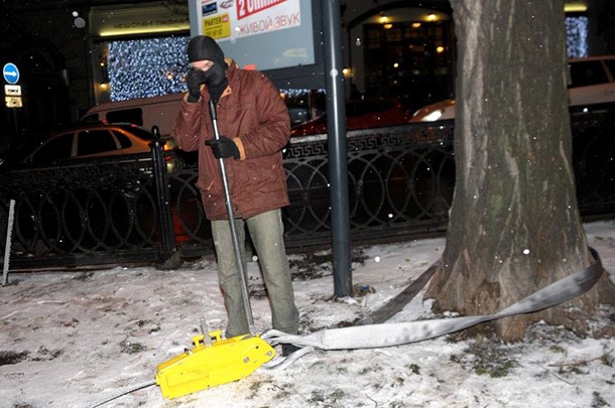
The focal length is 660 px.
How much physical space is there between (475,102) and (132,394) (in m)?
2.78

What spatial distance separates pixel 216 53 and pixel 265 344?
5.59 feet

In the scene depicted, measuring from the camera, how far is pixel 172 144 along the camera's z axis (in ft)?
39.6

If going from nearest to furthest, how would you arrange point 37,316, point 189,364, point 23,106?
point 189,364 < point 37,316 < point 23,106

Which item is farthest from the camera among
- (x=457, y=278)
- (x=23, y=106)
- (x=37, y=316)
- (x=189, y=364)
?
(x=23, y=106)

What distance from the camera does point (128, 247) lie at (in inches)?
278

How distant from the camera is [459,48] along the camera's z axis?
4.39 metres

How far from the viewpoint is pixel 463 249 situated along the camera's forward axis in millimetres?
4434

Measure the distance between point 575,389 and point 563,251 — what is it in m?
1.02

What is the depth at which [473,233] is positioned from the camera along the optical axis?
14.3 ft

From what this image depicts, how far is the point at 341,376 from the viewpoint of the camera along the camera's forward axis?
12.7 feet

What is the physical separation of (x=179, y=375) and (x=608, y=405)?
226 cm

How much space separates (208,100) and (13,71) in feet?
65.8

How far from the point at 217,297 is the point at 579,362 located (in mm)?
2956

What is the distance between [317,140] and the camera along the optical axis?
678cm

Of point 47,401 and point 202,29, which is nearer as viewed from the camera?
point 47,401

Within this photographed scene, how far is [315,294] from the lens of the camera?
5.42 metres

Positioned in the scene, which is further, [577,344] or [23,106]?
[23,106]

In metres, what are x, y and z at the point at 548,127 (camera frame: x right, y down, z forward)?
(1.52, -0.48, 4.14)

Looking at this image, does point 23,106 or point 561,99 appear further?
point 23,106

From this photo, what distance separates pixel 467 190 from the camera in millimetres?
4379

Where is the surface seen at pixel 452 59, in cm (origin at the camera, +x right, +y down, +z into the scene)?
(591, -589, 2695)

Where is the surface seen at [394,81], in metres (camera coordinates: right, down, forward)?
(3.57, -5.03, 26.95)
